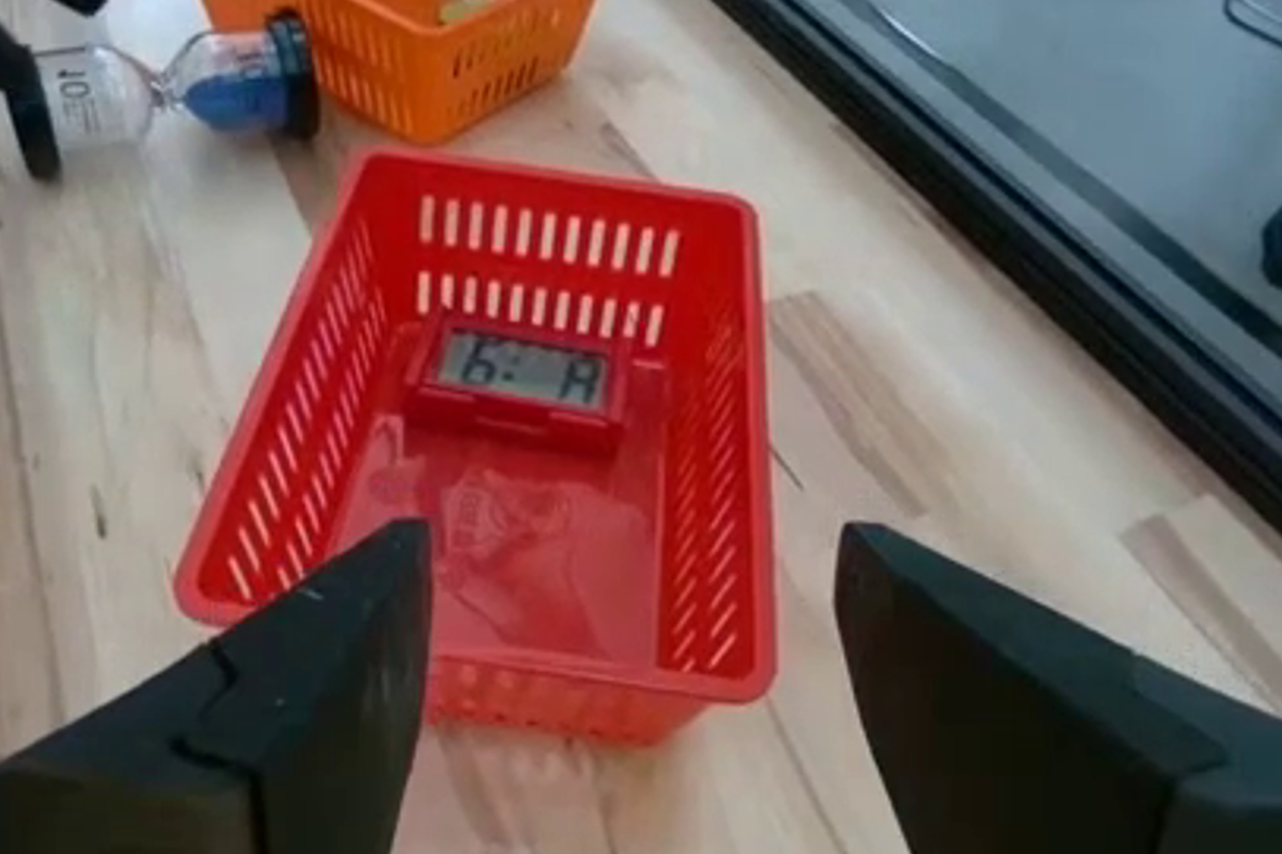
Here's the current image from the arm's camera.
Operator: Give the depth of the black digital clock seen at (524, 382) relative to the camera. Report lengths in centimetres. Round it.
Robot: 29cm
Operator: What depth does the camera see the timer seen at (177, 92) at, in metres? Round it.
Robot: 0.37m
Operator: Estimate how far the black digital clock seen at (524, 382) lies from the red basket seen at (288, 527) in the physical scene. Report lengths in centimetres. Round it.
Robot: 8cm
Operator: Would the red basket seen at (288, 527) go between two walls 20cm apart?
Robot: yes
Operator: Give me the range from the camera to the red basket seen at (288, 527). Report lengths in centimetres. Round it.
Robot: 24cm
